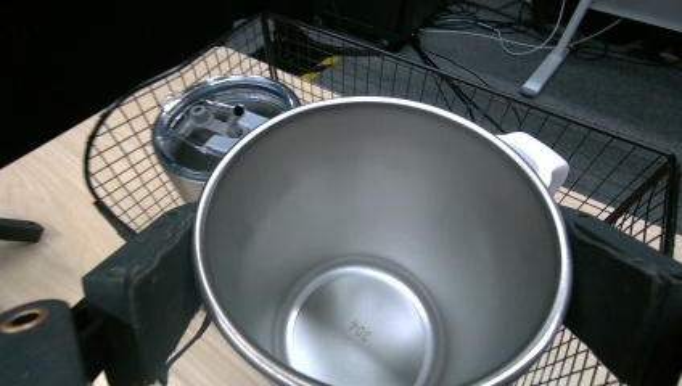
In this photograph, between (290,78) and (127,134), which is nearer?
(127,134)

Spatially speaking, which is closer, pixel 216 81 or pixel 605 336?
pixel 605 336

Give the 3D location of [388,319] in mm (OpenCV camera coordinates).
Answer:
(15, 40, 110)

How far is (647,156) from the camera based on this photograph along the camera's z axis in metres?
1.29

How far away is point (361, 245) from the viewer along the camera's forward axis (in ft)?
0.40

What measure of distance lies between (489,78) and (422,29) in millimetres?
498

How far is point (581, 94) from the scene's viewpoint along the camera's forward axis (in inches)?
59.88

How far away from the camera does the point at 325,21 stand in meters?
1.76

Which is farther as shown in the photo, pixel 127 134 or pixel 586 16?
pixel 586 16

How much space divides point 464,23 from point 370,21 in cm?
60.4

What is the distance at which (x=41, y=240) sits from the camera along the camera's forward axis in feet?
1.16

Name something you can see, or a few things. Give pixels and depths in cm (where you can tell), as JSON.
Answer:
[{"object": "cup", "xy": [378, 248], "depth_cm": 12.0}, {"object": "white handle", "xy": [538, 160]}]

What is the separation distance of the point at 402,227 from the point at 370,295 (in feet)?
0.08

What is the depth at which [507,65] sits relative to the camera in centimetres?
165.2

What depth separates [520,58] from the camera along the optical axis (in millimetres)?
1689

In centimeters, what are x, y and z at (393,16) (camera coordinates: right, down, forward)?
(23.7, -79.0, 156.4)

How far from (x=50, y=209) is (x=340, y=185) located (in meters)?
0.41

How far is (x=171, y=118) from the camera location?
0.676 feet
